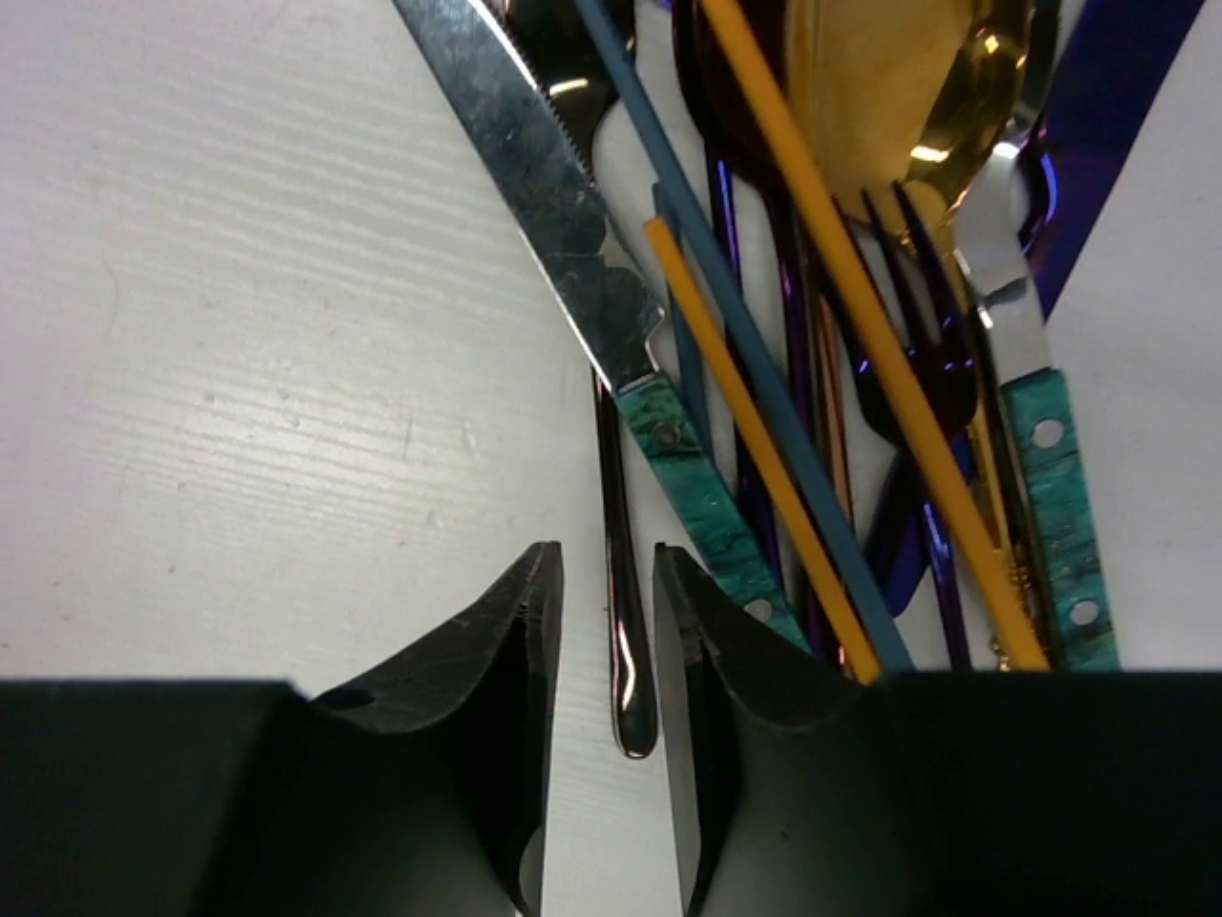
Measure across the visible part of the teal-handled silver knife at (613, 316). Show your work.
Physical size ≈ 1.6 cm
Edge pixels: (579, 336), (651, 296)
Apparent size = √((651 - 579)² + (336 - 296)²) = 82 px
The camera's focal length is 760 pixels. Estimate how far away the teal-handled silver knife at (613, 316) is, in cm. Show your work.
Distance = focal length · physical size / apparent size = 760 · 1.6 / 82 = 14.8 cm
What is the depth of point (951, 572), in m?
0.17
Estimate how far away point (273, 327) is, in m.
0.16
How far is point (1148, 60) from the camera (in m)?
0.14
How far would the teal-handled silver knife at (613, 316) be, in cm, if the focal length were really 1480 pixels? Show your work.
Distance = focal length · physical size / apparent size = 1480 · 1.6 / 82 = 28.9 cm
